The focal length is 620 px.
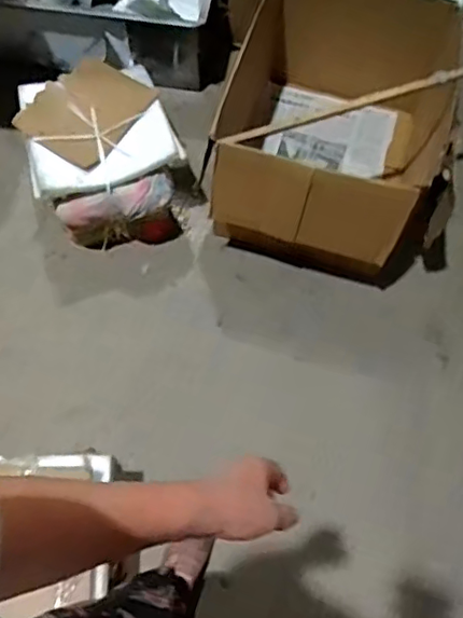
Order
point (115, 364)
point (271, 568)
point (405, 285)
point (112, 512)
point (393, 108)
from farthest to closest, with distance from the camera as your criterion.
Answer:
point (393, 108) → point (405, 285) → point (115, 364) → point (271, 568) → point (112, 512)

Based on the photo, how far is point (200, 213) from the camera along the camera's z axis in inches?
64.06

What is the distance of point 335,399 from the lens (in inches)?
54.55

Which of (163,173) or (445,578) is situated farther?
(163,173)

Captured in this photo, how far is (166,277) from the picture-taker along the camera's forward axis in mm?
1536

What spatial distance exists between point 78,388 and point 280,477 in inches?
35.35

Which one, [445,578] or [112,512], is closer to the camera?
[112,512]

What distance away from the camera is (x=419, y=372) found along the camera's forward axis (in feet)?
4.62

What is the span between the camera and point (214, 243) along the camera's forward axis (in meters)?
1.58

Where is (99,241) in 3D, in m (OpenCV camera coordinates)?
(-0.327, -0.168, 1.530)

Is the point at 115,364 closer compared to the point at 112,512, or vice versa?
the point at 112,512

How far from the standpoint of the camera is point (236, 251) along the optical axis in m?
1.56

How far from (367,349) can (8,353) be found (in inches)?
32.67

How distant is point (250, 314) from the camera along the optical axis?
1.45 metres

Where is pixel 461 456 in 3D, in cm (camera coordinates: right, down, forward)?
(50.3, 32.3, 134.5)

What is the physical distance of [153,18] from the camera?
1610 millimetres

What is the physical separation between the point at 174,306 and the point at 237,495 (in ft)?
3.43

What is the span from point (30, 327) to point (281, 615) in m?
0.85

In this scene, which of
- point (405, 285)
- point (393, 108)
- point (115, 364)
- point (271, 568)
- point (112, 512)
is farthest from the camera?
point (393, 108)

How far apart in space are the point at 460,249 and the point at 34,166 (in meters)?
1.07

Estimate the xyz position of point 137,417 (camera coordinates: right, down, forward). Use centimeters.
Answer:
(-20.8, 24.0, 134.6)

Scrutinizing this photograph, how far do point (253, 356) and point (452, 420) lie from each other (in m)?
0.47

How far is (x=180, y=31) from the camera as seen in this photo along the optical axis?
165.7 centimetres
